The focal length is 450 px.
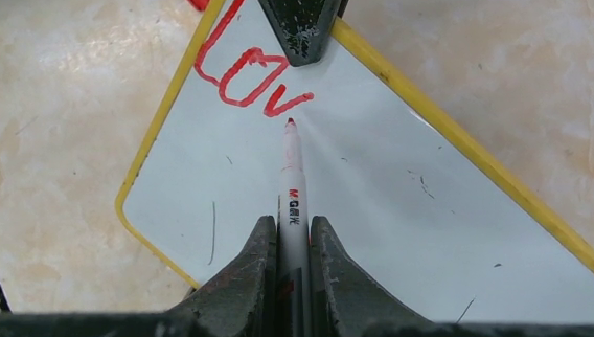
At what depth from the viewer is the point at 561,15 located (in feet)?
1.19

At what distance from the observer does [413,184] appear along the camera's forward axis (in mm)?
184

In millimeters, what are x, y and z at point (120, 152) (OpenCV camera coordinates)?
(-130, -12, 338)

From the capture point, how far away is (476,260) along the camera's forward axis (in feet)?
0.62

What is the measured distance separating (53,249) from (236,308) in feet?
1.00

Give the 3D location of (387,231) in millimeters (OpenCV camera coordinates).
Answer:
(41, 28, 203)

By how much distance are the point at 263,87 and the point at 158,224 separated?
5.39 inches

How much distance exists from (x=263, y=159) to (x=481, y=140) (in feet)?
0.71

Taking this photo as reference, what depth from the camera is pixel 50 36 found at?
1.107 feet

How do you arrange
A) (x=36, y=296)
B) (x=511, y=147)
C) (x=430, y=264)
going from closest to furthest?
1. (x=430, y=264)
2. (x=36, y=296)
3. (x=511, y=147)

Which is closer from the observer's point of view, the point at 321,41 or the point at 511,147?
the point at 321,41

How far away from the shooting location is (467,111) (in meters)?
0.35

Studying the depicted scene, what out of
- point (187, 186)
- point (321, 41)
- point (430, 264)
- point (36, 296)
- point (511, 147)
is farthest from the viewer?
point (511, 147)

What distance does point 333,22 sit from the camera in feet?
0.52

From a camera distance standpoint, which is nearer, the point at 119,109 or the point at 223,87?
the point at 223,87

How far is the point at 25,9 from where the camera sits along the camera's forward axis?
1.106ft

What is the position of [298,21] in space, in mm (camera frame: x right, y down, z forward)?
(1, -52, 161)

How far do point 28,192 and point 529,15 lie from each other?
1.353ft

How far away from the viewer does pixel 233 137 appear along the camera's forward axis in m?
0.22

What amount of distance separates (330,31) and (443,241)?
0.326 feet

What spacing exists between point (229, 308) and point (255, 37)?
0.13m

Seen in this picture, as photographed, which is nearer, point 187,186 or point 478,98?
point 187,186

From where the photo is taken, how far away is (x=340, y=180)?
0.20 m
